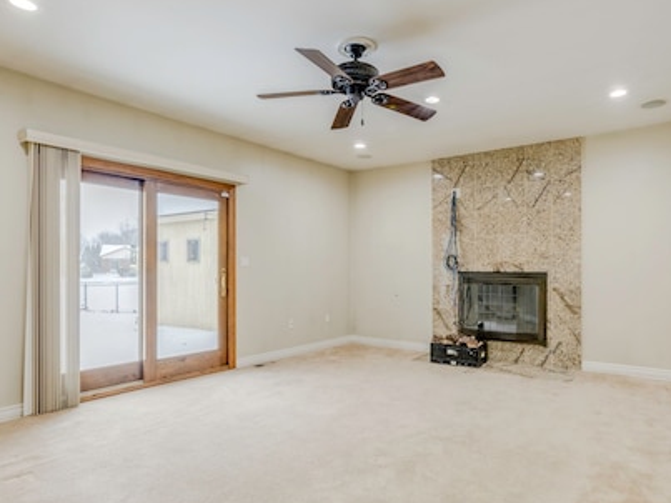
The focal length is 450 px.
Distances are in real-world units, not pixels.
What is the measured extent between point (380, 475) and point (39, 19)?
3.54 metres

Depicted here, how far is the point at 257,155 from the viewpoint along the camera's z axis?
5947 millimetres

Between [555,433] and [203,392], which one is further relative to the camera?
[203,392]

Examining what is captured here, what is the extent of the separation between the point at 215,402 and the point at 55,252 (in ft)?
6.12

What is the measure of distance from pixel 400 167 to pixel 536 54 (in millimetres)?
3623

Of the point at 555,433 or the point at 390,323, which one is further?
the point at 390,323

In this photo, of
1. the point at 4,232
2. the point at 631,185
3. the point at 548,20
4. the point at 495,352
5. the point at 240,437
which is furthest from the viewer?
the point at 495,352

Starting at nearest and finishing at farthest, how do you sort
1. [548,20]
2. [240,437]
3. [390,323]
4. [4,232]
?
[548,20] → [240,437] → [4,232] → [390,323]

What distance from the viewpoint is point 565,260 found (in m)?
5.17

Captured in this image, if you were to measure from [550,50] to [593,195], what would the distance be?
2.52 meters

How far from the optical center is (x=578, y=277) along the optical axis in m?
5.07

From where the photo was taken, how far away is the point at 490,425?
334cm

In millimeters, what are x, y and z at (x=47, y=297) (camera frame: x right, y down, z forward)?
(-2366, 391, 4086)

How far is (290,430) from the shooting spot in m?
3.41

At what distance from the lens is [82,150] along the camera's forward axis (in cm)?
431

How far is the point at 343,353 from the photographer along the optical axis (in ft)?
20.7

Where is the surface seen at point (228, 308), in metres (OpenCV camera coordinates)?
(-1.23, 0.70, 5.60)

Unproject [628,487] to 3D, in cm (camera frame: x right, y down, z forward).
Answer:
(163, 131, 231)

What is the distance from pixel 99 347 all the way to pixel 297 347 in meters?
2.47

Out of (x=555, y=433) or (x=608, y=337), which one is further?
(x=608, y=337)

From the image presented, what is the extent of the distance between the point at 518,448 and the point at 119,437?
9.24ft

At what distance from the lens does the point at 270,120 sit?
194 inches

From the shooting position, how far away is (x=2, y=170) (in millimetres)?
3970
